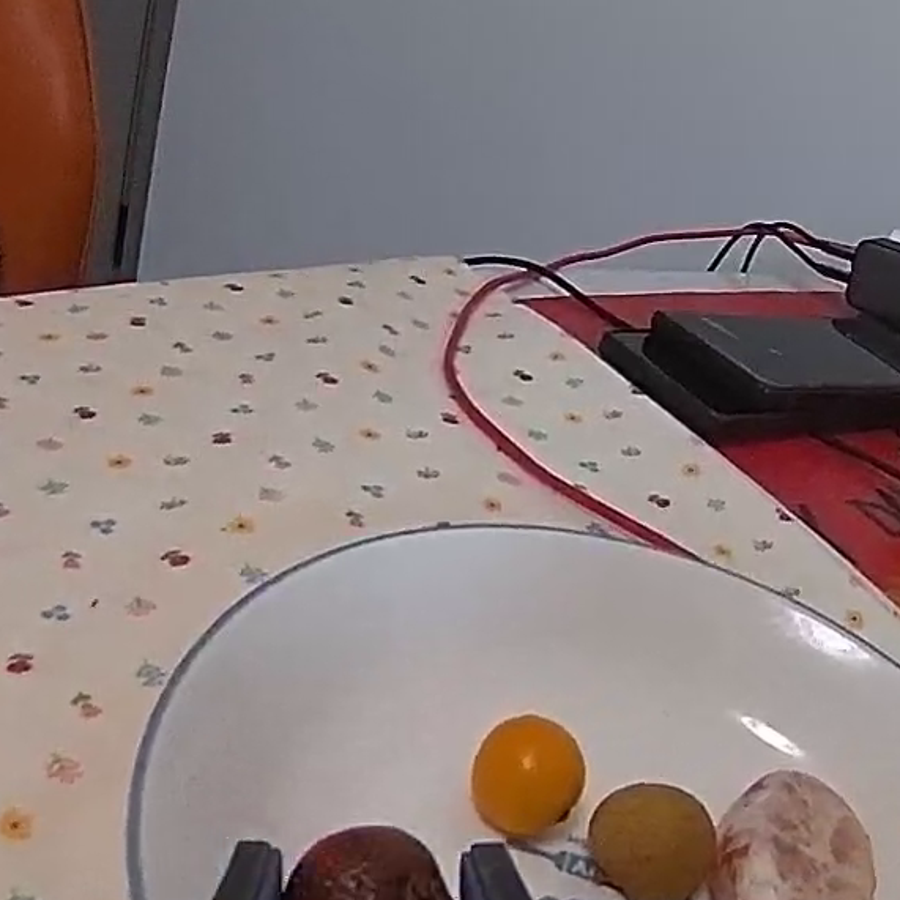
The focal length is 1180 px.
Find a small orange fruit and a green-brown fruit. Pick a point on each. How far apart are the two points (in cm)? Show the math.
Small orange fruit: at (528, 774), depth ≈ 24.5 cm
Green-brown fruit: at (650, 837), depth ≈ 23.6 cm
Offset in the image plane ≈ 2.8 cm
Depth offset = 24.5 − 23.6 = 0.9 cm
Straight-line distance = √(offset in the image plane² + depth offset²) = √(2.8² + 0.9²) = 2.9 cm
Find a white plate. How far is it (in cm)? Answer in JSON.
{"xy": [344, 695], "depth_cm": 25.6}
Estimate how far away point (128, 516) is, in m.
0.329
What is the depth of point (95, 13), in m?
1.521
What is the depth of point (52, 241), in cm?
58.2
